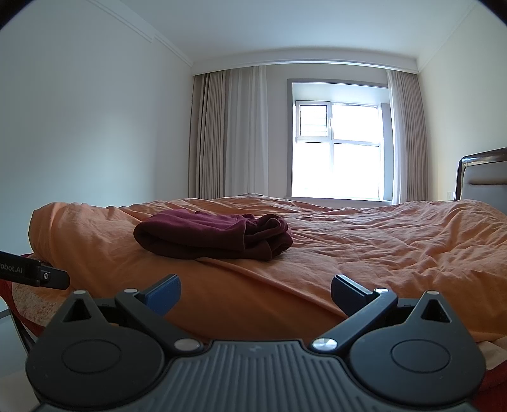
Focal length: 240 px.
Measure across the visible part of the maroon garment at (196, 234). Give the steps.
Real size ≈ 25.2 cm
Endpoints: (133, 231), (293, 240)
Size in the image = sqrt((293 - 133)^2 + (240 - 231)^2) = 160 px
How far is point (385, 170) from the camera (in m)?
2.881
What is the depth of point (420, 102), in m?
2.285
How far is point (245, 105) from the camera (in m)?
2.938
